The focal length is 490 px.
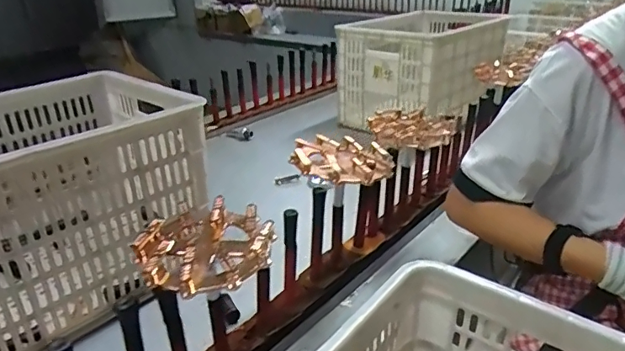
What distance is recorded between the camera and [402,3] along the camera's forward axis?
275.8cm

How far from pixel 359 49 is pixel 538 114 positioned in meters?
0.62

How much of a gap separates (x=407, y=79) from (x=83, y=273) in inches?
30.74

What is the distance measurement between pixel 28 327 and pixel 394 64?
34.34 inches

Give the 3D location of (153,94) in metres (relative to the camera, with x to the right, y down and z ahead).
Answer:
(-0.247, -0.126, 0.761)

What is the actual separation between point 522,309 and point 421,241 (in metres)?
0.31

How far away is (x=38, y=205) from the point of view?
0.79 metres

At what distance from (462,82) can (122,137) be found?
85.7cm

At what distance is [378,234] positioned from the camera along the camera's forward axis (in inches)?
31.59

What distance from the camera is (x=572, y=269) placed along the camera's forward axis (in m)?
0.62

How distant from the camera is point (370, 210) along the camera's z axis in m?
0.76

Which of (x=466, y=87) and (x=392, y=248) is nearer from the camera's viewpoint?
(x=392, y=248)

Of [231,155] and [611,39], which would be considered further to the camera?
[231,155]

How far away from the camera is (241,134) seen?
1.24 m

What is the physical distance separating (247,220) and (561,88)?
1.321 feet

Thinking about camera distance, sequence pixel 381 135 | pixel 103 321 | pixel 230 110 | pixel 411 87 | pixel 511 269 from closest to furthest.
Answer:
pixel 103 321 → pixel 381 135 → pixel 511 269 → pixel 411 87 → pixel 230 110

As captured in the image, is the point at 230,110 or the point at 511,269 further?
the point at 230,110

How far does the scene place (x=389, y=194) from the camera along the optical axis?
2.635 ft

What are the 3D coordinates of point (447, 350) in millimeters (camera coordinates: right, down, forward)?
(168, 217, 606)

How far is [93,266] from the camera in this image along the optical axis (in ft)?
2.30

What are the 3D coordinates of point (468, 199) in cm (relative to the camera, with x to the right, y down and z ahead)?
(21.9, 3.3, 68.6)

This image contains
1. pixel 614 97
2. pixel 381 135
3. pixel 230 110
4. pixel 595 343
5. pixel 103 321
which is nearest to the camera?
pixel 595 343

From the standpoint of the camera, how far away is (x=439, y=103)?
115.1 cm
